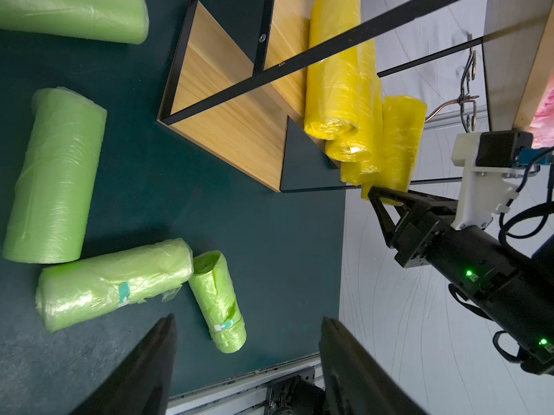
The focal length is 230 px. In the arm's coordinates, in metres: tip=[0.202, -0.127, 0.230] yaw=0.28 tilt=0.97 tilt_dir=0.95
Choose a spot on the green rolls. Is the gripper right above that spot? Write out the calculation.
Green rolls: pixel (53, 172)
Where the gripper would land: (250, 332)
Gap right in the image ≈ -0.037 m
Gap up in the image ≈ 0.079 m
Image right, in the arm's axes = (cos(yaw), sin(yaw)) = (cos(0.28), sin(0.28)) = (0.961, 0.276)
Image up, in the arm's axes = (-sin(yaw), cos(yaw)) = (-0.276, 0.961)
Move = gap right · image right + gap up · image up = -0.037 · (0.961, 0.276) + 0.079 · (-0.276, 0.961) = (-0.057, 0.066) m
Target = tip + move = (0.202, -0.127) + (-0.057, 0.066) = (0.145, -0.061) m
Length of the move = √((-0.057)² + 0.066²) = 0.087 m
Lined up (within 0.02 m)? 0.087 ≥ 0.02, so no
